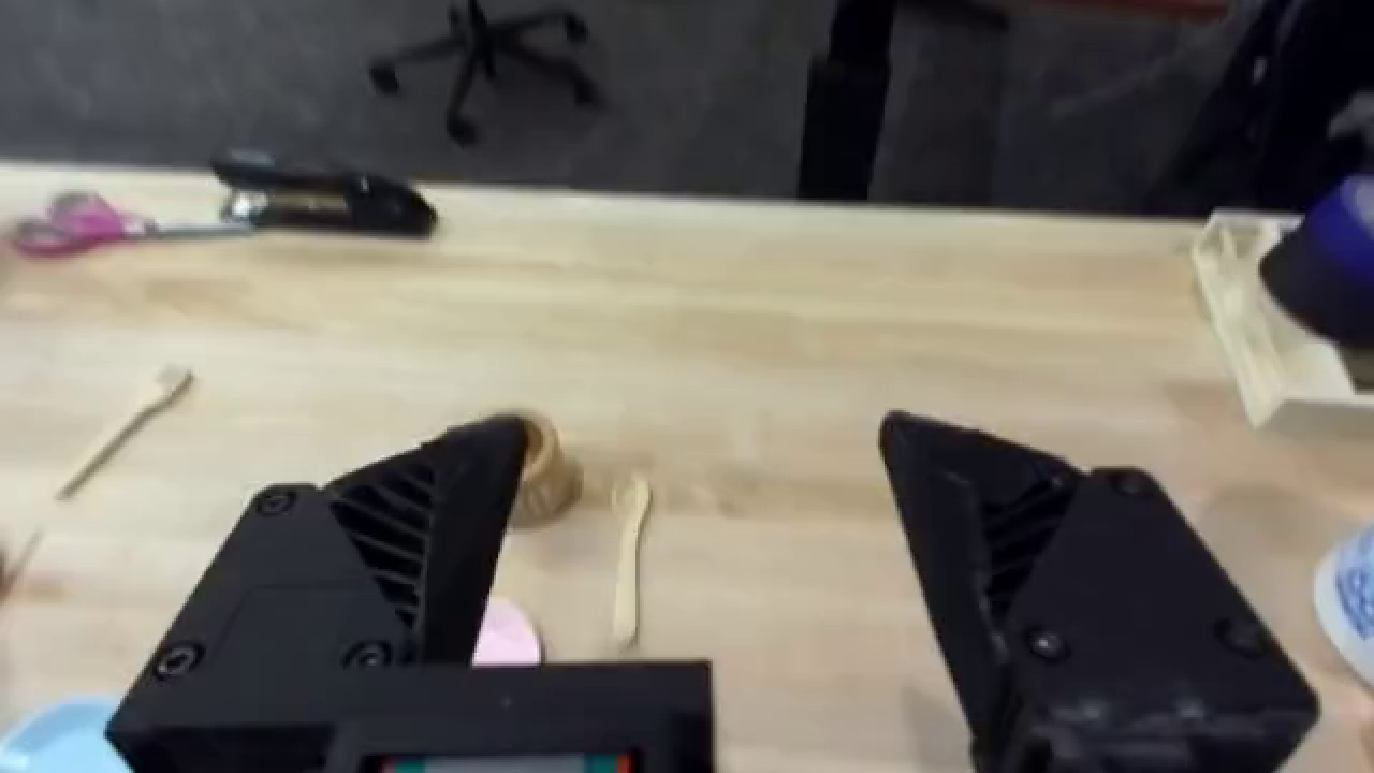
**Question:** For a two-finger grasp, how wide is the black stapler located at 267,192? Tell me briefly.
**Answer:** It's about 6 cm across.

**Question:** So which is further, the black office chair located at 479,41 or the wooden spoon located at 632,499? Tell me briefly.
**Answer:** The farther one is the black office chair.

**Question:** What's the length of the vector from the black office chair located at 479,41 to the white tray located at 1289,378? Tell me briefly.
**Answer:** That's roughly 226 cm.

